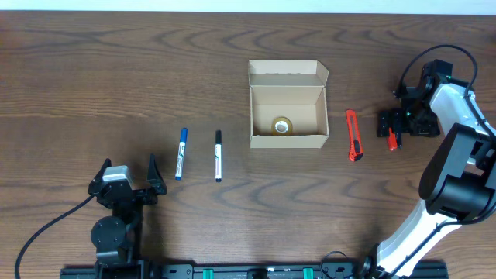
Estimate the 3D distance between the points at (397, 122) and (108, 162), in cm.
66.8
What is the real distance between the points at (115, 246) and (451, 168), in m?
0.528
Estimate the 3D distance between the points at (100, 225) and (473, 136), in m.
0.590
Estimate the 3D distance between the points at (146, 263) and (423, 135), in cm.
68.6
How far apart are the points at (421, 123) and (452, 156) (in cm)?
31.7
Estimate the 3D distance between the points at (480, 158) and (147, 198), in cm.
58.4
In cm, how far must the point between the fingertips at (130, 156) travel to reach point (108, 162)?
4.6
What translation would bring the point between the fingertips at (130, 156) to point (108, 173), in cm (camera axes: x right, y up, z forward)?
-4.4, -3.4, -0.6
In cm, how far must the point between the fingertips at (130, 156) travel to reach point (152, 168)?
7.3
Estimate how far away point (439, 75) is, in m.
0.687
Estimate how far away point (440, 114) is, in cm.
64.2
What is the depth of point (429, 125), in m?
0.849
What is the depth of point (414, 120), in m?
0.802
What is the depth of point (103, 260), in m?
0.577
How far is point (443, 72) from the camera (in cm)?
75.6
